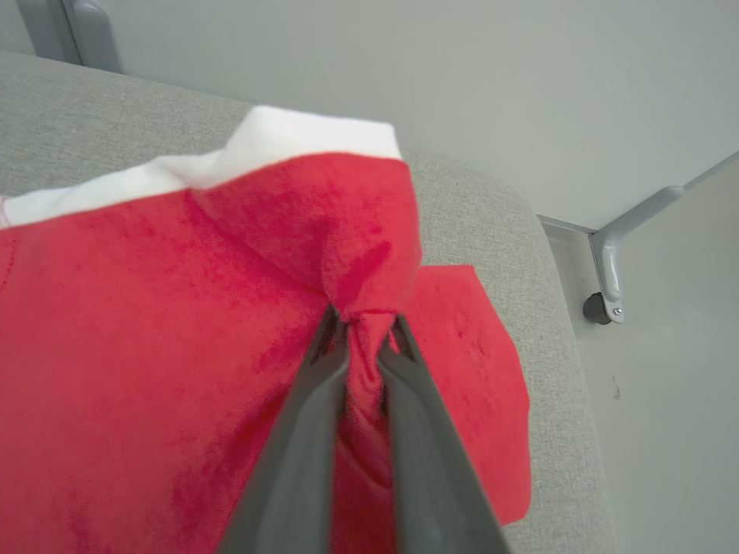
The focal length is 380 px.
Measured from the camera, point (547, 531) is 21.6 centimeters away.
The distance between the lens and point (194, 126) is 24.3 centimeters.
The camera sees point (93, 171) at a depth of 20.0 centimeters.
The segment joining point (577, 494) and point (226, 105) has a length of 34.1 centimeters.
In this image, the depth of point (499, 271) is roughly 28.1 centimeters.
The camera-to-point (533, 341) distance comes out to 24.7 centimeters.
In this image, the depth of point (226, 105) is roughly 26.3 centimeters.
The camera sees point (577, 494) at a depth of 23.2 centimeters.
